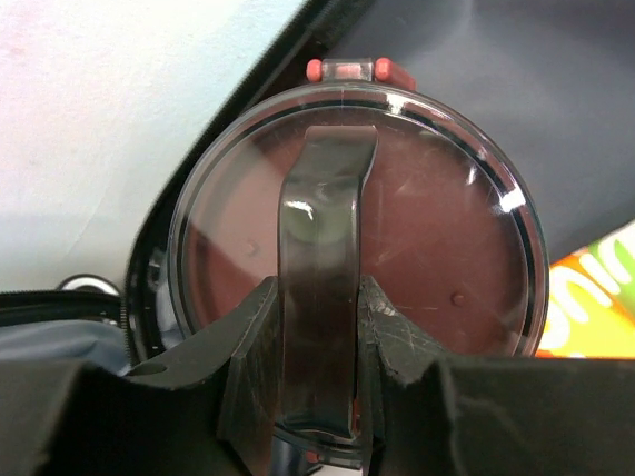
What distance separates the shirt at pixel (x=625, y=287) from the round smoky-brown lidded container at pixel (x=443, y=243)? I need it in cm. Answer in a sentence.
The real-world distance between the shirt at pixel (x=625, y=287) and the round smoky-brown lidded container at pixel (x=443, y=243) is approximately 9.6 cm.
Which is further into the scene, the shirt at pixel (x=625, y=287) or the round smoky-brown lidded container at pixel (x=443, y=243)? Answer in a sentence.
Of the shirt at pixel (x=625, y=287) and the round smoky-brown lidded container at pixel (x=443, y=243), the one with the larger depth is the shirt.
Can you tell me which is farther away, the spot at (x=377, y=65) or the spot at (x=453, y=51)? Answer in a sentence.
Depth comparison of the spot at (x=377, y=65) and the spot at (x=453, y=51): the farther is the spot at (x=453, y=51).
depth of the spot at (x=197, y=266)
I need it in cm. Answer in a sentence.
In camera coordinates, the spot at (x=197, y=266) has a depth of 17.3 cm.
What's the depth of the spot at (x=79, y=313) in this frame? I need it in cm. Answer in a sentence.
Looking through the camera, the spot at (x=79, y=313) is about 26.3 cm away.
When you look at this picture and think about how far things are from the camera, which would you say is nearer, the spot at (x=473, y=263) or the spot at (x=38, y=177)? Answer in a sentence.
Of the spot at (x=473, y=263) and the spot at (x=38, y=177), the lower depth value goes to the spot at (x=473, y=263).
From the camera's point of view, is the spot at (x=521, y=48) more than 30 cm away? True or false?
false
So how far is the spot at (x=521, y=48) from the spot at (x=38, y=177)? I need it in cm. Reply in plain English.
Straight-line distance, the spot at (x=521, y=48) to the spot at (x=38, y=177): 24.9 cm.
